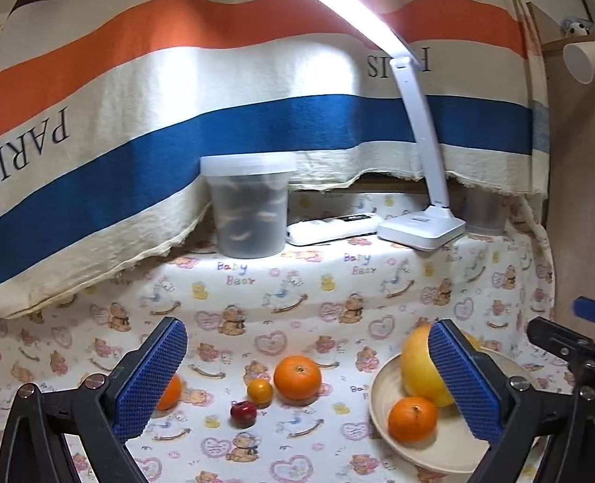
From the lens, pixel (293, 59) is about 11.1 in away.
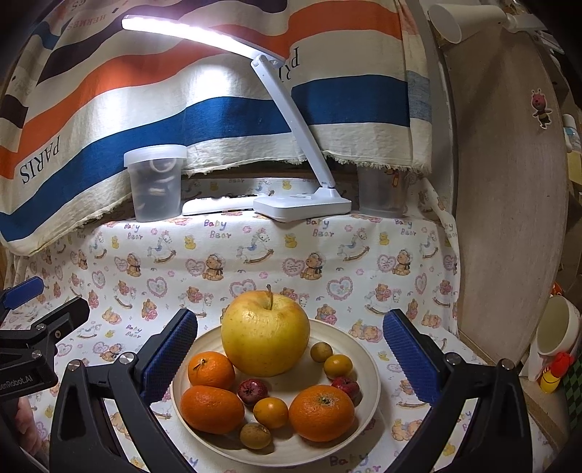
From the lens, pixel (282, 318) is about 7.5 in away.
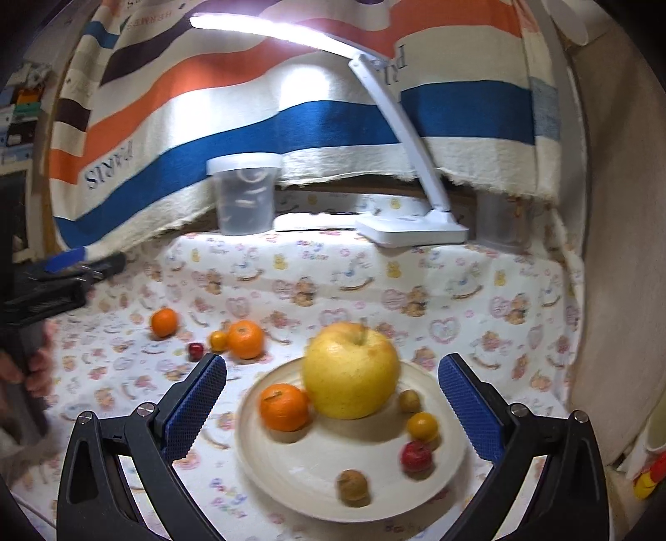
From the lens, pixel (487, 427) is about 2.4 in away.
